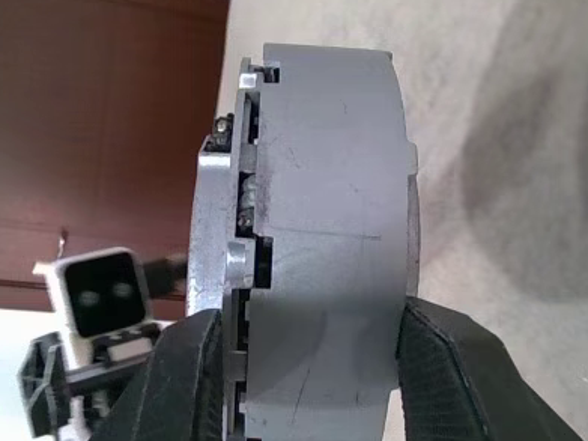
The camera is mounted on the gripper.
**Question:** Give an estimate of the distance between pixel column 528, row 355 and the housing at column 330, row 240. Round it. Reply in plain English.
**Answer:** 0.11 m

**Question:** Has pixel column 469, row 160 got more than 0.47 m of space between it and the camera? Return a boolean.
**Answer:** False

**Question:** Taking depth into account, what's the distance between pixel column 149, row 286 and pixel column 469, row 160? Round it. Reply in plain English.
**Answer:** ~0.16 m

